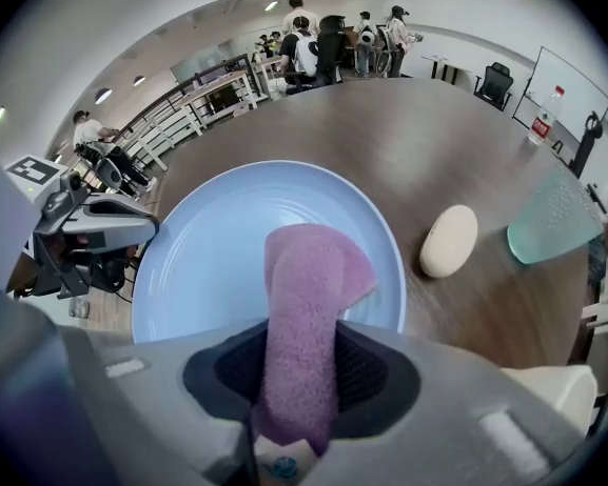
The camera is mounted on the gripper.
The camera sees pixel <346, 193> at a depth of 5.0 in.
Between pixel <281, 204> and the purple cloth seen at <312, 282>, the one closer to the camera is the purple cloth seen at <312, 282>.
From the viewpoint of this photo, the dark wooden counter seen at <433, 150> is 7.1 in away.
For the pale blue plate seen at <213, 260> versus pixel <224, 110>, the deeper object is pixel <224, 110>.
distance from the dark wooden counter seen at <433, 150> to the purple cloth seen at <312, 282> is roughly 10.3 in
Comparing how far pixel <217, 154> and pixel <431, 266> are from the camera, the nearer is pixel <431, 266>.
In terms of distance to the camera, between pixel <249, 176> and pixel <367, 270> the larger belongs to pixel <249, 176>.
